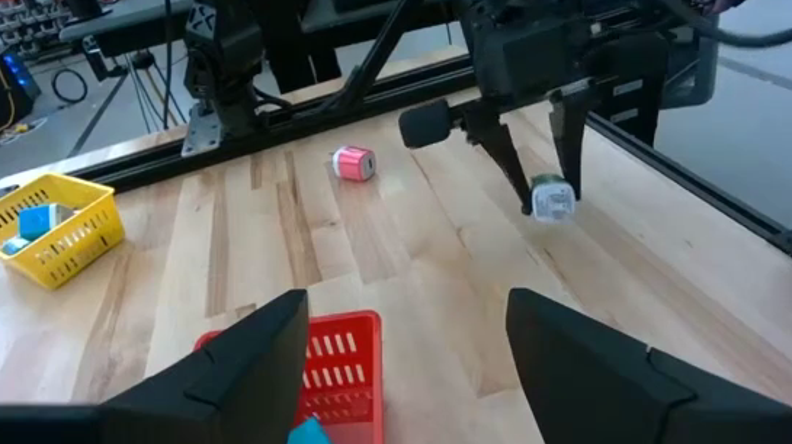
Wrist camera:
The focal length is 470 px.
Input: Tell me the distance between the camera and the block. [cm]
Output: Approx. 33.5 cm.
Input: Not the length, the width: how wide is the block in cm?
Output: Approx. 3.0 cm.
